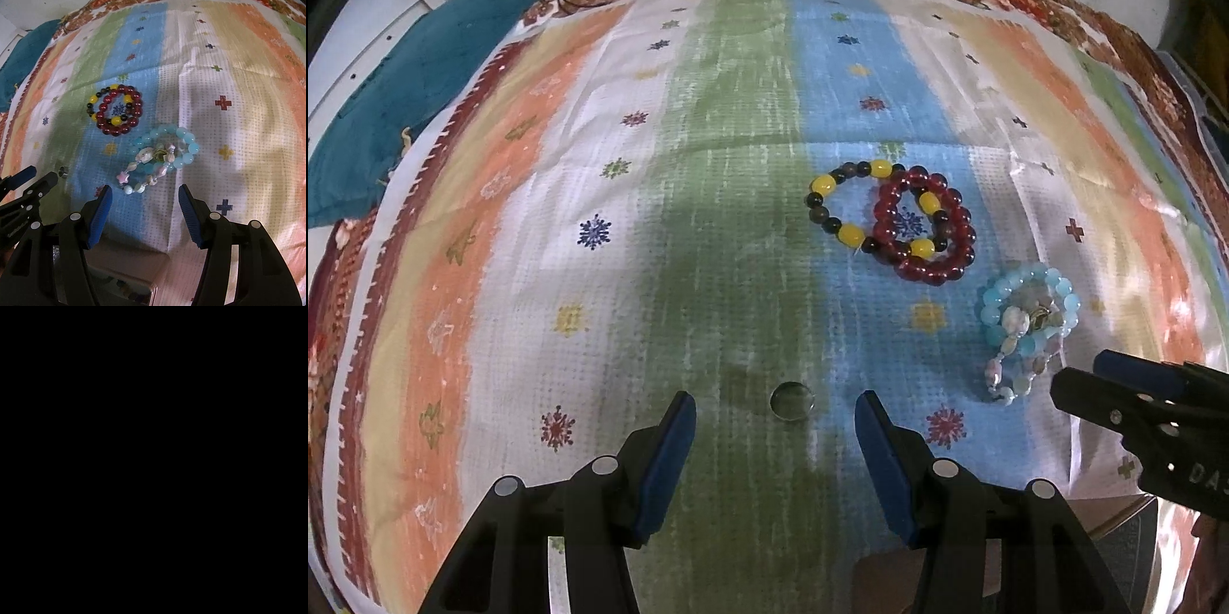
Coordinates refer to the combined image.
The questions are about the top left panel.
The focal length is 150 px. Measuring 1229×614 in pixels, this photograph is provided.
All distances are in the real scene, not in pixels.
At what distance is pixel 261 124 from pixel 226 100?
0.172ft

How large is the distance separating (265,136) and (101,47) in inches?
14.42

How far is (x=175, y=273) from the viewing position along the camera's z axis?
0.118 meters

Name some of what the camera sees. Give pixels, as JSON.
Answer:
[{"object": "light blue bracelet", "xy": [189, 146]}, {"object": "pastel shell-and-star bracelet", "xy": [138, 185]}, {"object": "box-like container", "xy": [124, 280]}]

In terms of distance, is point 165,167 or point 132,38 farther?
point 132,38

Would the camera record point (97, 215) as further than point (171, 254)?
No

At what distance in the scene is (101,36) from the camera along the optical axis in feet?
0.917

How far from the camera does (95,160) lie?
186 mm

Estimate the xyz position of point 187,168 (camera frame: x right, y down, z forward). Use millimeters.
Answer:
(36, 16, 148)

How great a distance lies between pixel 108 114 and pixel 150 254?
0.191 metres

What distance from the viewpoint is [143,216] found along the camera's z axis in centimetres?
15.0

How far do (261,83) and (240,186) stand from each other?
14.2cm

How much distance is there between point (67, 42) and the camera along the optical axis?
358 millimetres

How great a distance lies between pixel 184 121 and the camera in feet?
0.525

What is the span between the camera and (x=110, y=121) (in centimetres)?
19.3

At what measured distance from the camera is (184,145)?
0.154 metres

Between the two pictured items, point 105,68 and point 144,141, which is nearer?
point 144,141

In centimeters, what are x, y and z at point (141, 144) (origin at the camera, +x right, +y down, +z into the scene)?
(-1.4, -1.0, 17.1)
